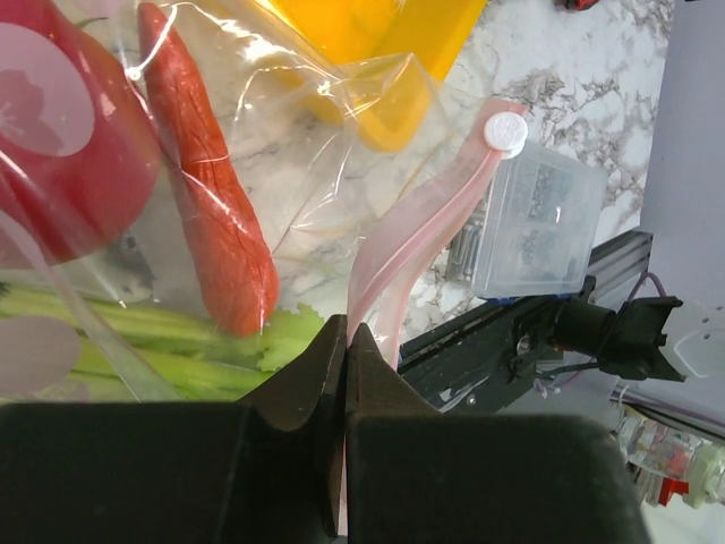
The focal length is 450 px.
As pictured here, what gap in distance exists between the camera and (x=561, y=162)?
42.6 cm

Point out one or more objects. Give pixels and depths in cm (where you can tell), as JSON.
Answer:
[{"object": "green-white leek", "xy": [137, 341], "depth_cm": 22.7}, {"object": "red tomato", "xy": [56, 146]}, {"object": "red pepper", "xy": [211, 215]}]

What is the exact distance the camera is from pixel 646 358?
18.11 inches

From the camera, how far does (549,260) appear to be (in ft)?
1.535

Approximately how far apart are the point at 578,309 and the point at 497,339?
0.124 m

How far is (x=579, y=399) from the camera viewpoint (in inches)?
27.54

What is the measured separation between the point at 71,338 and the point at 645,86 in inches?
28.10

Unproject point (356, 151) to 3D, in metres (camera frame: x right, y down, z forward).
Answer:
(-0.006, -0.086, 0.301)

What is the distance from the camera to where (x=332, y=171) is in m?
0.293

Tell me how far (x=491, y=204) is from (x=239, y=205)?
0.236m

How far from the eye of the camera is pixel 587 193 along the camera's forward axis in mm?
472

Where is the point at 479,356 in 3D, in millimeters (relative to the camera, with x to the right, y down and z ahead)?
(122, 84, 473)

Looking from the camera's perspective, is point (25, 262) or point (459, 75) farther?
point (459, 75)

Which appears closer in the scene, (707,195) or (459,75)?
(459,75)

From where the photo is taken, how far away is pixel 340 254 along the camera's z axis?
0.314 m

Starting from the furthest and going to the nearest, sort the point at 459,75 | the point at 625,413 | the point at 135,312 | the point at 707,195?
the point at 625,413 → the point at 707,195 → the point at 459,75 → the point at 135,312

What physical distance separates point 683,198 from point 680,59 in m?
0.203

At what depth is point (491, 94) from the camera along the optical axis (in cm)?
38.3
